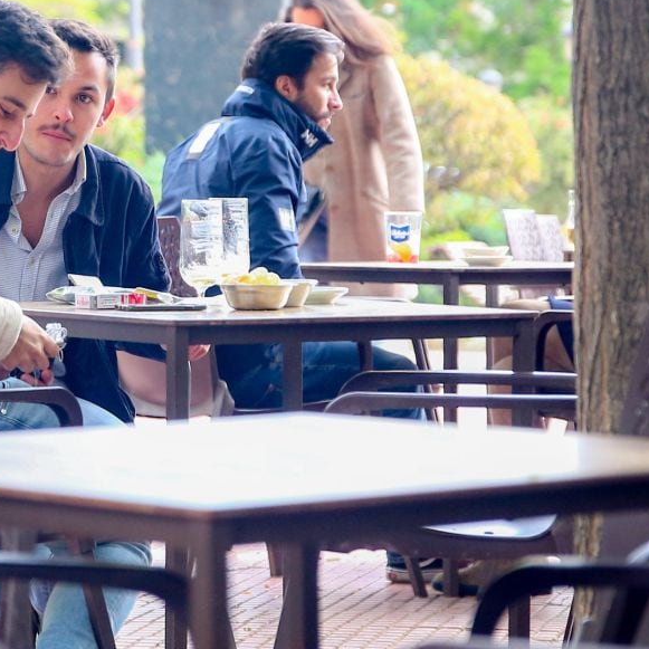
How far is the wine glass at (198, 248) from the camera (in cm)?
934.4
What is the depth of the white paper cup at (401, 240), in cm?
1313.3
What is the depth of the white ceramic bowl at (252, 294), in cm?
921.1
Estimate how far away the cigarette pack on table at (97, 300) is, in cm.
914.1
